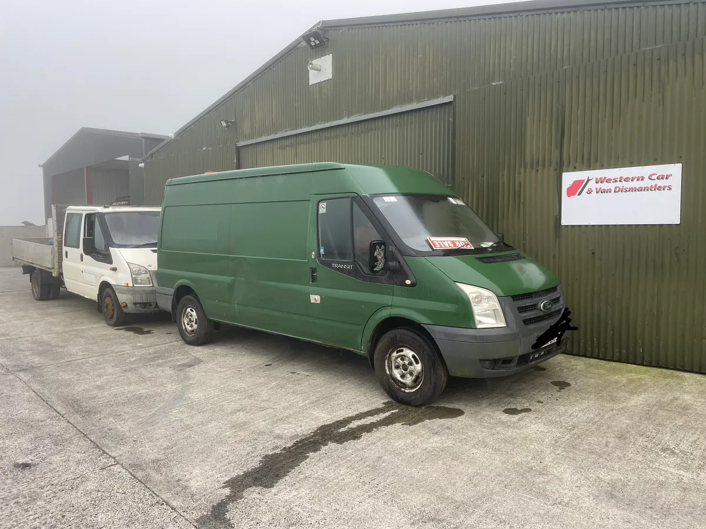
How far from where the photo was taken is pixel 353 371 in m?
6.17

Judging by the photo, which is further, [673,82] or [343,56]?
[343,56]

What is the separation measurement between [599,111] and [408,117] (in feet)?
11.0

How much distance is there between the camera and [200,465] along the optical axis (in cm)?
377

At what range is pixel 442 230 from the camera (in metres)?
5.30

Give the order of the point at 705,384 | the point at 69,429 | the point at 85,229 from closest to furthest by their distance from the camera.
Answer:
the point at 69,429 < the point at 705,384 < the point at 85,229

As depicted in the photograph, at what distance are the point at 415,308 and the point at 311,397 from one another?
1.46 meters

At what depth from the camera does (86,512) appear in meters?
3.16

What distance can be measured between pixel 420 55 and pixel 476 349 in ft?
20.1

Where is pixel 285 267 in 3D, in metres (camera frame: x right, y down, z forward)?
(-0.79, 0.04, 6.00)

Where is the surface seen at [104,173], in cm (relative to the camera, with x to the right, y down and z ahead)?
(-1253, -458, 2612)

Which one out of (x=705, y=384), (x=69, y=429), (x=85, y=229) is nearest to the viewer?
(x=69, y=429)

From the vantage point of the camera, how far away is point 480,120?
301 inches

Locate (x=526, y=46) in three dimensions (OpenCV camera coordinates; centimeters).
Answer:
(252, -316, 752)

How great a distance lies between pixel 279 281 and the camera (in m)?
6.08

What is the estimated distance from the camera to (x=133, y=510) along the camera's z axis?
3176mm

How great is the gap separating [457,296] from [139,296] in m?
6.05

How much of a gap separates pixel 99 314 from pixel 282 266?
6.18 meters

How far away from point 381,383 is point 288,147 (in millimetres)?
7684

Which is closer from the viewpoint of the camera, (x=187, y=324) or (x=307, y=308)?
(x=307, y=308)

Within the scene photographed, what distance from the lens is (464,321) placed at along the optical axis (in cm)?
454

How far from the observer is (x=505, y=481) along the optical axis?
11.5 ft
